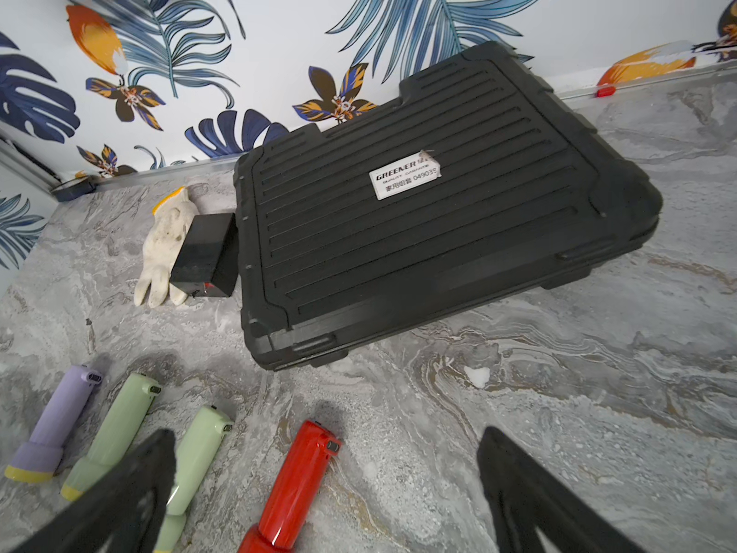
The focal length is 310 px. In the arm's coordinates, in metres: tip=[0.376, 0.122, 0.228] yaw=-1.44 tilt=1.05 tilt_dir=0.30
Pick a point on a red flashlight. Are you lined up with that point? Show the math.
Red flashlight: pixel (316, 446)
Where the gripper would land if lowered straight down: (399, 467)
Error right in the image ≈ -0.067 m
Error up in the image ≈ 0.014 m
Image right, in the arm's axes = (cos(yaw), sin(yaw)) = (cos(-1.44), sin(-1.44)) = (0.130, -0.991)
Image up, in the arm's axes = (-sin(yaw), cos(yaw)) = (0.991, 0.130)
Move = error right × image right + error up × image up = -0.067 × (0.130, -0.991) + 0.014 × (0.991, 0.130) = (0.005, 0.068) m
Goal = tip + move = (0.376, 0.122) + (0.005, 0.068) = (0.381, 0.190) m
Distance to move = √(0.005² + 0.068²) = 0.068 m
Lined up (within 0.02 m)? 0.068 ≥ 0.02, so no
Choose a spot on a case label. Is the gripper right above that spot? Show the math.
Case label: pixel (412, 171)
Where the gripper would land if lowered straight down: (399, 467)
Error right in the image ≈ 0.047 m
Error up in the image ≈ 0.240 m
Image right, in the arm's axes = (cos(yaw), sin(yaw)) = (cos(-1.44), sin(-1.44)) = (0.130, -0.991)
Image up, in the arm's axes = (-sin(yaw), cos(yaw)) = (0.991, 0.130)
Move = error right × image right + error up × image up = 0.047 × (0.130, -0.991) + 0.240 × (0.991, 0.130) = (0.244, -0.015) m
Goal = tip + move = (0.376, 0.122) + (0.244, -0.015) = (0.620, 0.107) m
Distance to move = √(0.244² + (-0.015)²) = 0.244 m
Lined up (within 0.02 m)? 0.244 ≥ 0.02, so no
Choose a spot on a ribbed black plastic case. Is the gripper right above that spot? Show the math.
Ribbed black plastic case: pixel (356, 267)
Where the gripper would land if lowered straight down: (399, 467)
Error right in the image ≈ -0.015 m
Error up in the image ≈ 0.146 m
Image right, in the arm's axes = (cos(yaw), sin(yaw)) = (cos(-1.44), sin(-1.44)) = (0.130, -0.991)
Image up, in the arm's axes = (-sin(yaw), cos(yaw)) = (0.991, 0.130)
Move = error right × image right + error up × image up = -0.015 × (0.130, -0.991) + 0.146 × (0.991, 0.130) = (0.143, 0.034) m
Goal = tip + move = (0.376, 0.122) + (0.143, 0.034) = (0.519, 0.156) m
Distance to move = √(0.143² + 0.034²) = 0.147 m
Lined up (within 0.02 m)? 0.147 ≥ 0.02, so no
